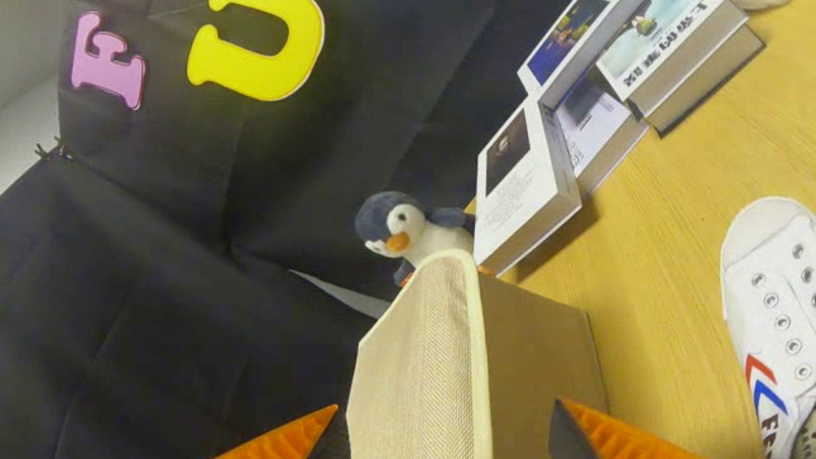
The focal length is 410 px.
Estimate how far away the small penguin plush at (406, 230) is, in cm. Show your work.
Real span ≈ 14.2 cm
Edge pixels: (369, 250), (451, 208)
Apparent span = √((451 - 369)² + (250 - 208)²) = 92 px
Distance = focal length · real span / apparent span = 410 · 14.2 / 92 = 63.3 cm
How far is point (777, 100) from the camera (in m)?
0.246
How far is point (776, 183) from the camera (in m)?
0.239
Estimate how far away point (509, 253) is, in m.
0.509
